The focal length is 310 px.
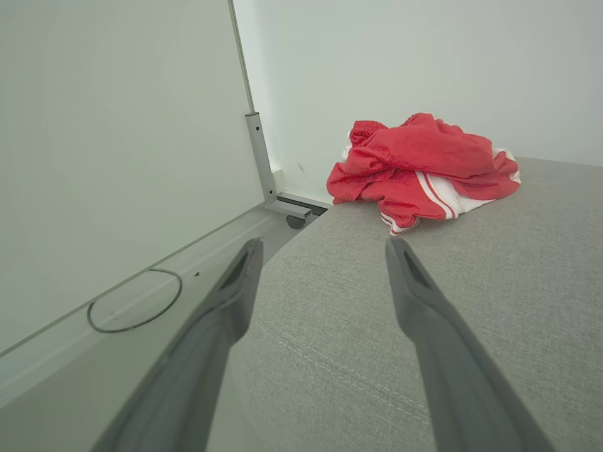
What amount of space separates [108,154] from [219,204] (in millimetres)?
327

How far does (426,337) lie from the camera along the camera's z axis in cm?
7.4

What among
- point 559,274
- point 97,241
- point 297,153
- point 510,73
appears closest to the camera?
point 559,274

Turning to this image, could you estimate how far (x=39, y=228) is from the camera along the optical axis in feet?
2.16

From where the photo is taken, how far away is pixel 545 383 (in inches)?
7.43

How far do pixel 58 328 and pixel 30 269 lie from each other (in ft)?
0.55

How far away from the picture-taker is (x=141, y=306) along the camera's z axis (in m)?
0.85

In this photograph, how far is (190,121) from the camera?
846 mm

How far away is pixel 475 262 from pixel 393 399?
0.15 metres

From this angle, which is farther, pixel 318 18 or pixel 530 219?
pixel 318 18

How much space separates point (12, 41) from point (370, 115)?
760mm

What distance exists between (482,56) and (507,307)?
609 mm

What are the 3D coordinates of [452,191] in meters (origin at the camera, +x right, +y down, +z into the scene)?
(0.182, -0.041, 0.356)

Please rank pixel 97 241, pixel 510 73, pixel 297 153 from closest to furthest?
pixel 510 73
pixel 97 241
pixel 297 153

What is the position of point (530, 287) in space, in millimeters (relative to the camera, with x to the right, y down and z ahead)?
(197, 53, 244)

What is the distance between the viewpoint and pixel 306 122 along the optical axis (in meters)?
0.98

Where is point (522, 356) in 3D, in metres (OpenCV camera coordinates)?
(0.162, 0.096, 0.205)

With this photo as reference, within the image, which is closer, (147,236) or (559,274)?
(559,274)

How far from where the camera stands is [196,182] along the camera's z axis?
2.952 ft

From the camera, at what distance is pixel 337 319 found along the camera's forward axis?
28.0 centimetres

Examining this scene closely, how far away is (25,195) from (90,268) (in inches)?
8.15

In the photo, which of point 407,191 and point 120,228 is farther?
point 120,228

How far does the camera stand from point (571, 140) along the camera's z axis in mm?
575
